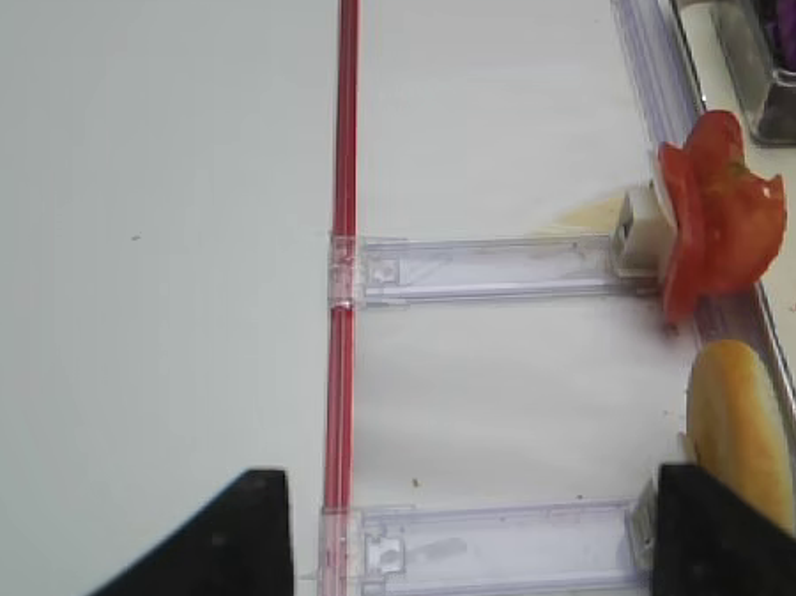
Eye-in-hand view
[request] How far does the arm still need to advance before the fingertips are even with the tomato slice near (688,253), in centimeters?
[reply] about 23.3 cm
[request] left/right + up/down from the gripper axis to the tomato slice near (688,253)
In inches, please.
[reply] 3.5 in to the right / 1.2 in down
